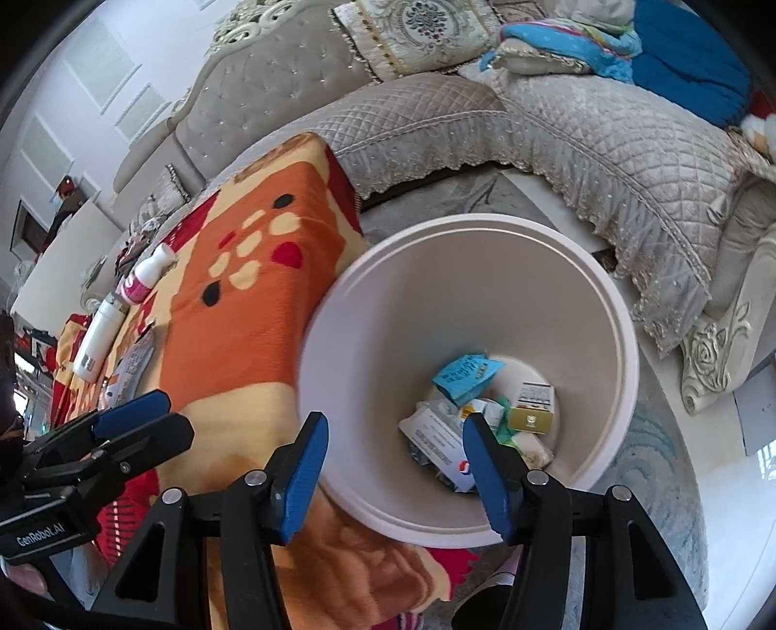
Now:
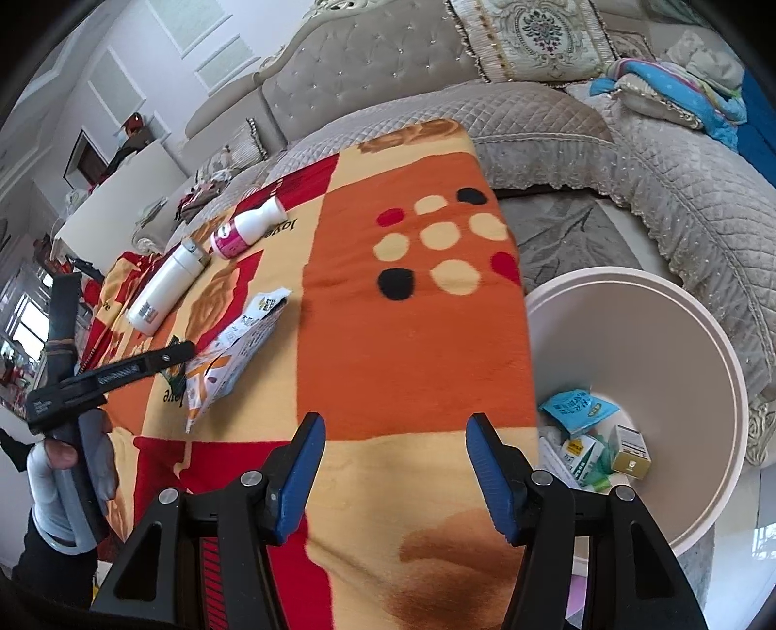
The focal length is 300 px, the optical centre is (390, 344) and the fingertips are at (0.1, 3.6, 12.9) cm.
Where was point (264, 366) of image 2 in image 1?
[147, 379]
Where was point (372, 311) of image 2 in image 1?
[198, 319]
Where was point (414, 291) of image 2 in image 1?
[220, 295]
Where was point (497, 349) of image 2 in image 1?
[258, 324]
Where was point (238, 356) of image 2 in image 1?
[124, 374]
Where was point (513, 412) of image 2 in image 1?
[258, 371]
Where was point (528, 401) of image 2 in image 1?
[273, 360]
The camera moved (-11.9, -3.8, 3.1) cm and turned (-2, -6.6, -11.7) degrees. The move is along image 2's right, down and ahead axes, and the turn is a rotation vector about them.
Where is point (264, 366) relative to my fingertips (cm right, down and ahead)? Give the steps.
Match in image 1: (147, 379)
Lens distortion: too large to triangulate
Depth by eye ~ 22.1 cm
Right of the camera ~ -10.0 cm
Down from the camera ~ 1.8 cm
Offset = (right, down, depth) - fingertips = (-10.0, 1.8, 22.1) - (0.1, 3.6, 12.9) = (-10.1, -1.8, 9.2) cm
If I closed now, would that point be between the fingertips? no
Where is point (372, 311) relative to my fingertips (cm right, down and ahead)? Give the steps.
Match in image 1: (198, 319)
Lens distortion: too large to triangulate
Depth by eye ~ 20.5 cm
Right of the camera = (x - centre x) * depth / focal length = (372 - 390) * 20.5 / 300 = -1.2 cm
Down from the camera = (y - centre y) * depth / focal length = (311 - 344) * 20.5 / 300 = -2.3 cm
Offset = (right, down, depth) - fingertips = (-1.2, -2.3, 20.5) - (0.1, 3.6, 12.9) = (-1.3, -5.9, 7.6) cm
If I closed now, would that point be between the fingertips? no
